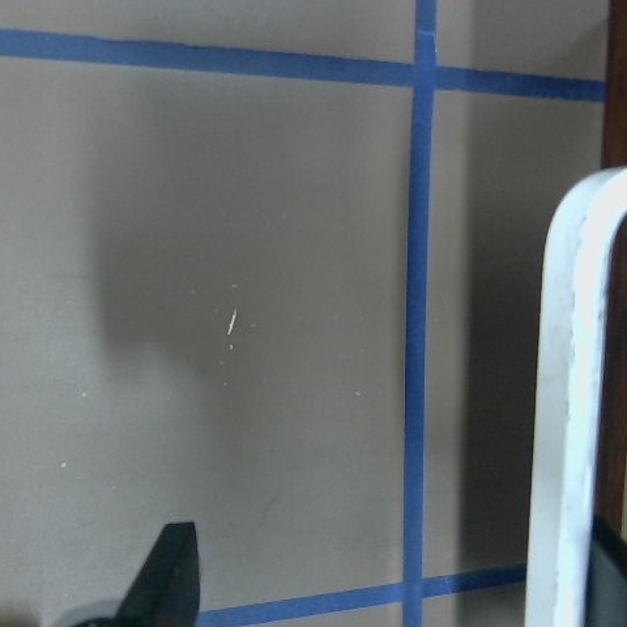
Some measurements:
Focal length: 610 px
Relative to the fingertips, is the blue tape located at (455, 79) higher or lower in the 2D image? In the 2D image, the blue tape located at (455, 79) appears higher than the fingertips.
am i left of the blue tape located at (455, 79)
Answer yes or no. yes
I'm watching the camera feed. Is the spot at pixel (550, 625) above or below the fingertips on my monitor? In the image, the spot at pixel (550, 625) is below the fingertips.
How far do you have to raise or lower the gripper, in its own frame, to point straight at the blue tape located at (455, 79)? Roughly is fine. The gripper should go 0.15 meters up.
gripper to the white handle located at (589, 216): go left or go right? Right!
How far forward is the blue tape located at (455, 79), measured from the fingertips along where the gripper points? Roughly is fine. 0.13 meters in the pointing direction.
